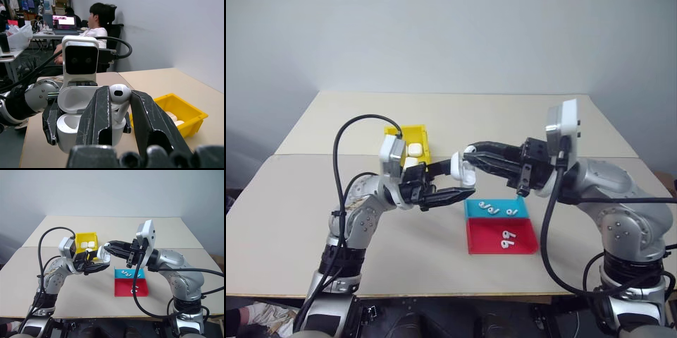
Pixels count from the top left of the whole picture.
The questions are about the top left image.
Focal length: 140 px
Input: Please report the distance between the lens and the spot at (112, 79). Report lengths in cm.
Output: The spot at (112, 79) sits about 67 cm away.
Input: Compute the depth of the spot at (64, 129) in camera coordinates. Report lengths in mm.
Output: I'd estimate 108 mm.
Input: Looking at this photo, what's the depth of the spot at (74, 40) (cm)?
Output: Roughly 16 cm.
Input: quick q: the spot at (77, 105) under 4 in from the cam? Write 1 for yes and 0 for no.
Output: 0
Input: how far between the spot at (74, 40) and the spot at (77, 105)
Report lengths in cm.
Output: Close to 8 cm.
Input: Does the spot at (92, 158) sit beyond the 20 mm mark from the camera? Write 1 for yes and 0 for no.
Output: 1
